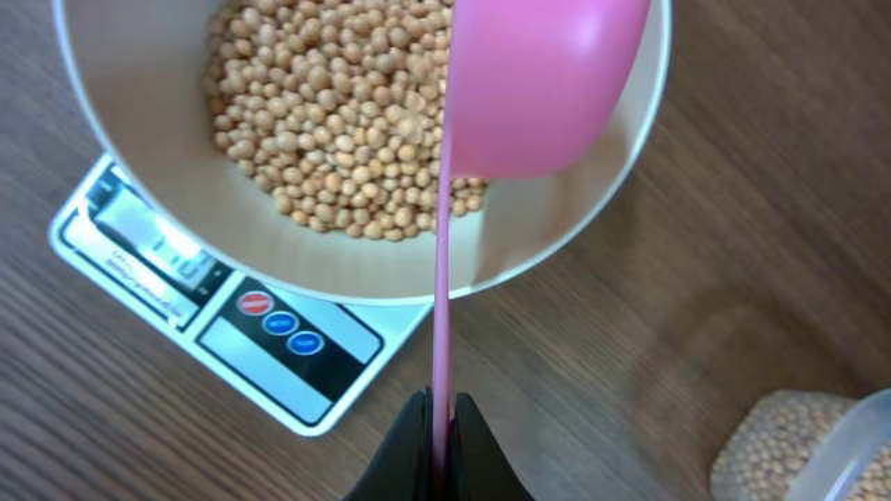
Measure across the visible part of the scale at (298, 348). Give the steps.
Real size: about 15.2 cm
Edges: (90, 170), (374, 377)
Size in the image = sqrt((374 - 90)^2 + (377 - 170)^2) = 351 px
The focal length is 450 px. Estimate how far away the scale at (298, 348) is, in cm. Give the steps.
Distance = focal length * real size / size in the image = 450 * 15.2 / 351 = 19.5 cm
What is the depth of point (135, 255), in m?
0.20
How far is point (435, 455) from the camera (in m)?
0.07
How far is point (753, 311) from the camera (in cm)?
25.2
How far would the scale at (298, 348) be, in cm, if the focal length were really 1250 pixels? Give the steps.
Distance = focal length * real size / size in the image = 1250 * 15.2 / 351 = 54.1 cm
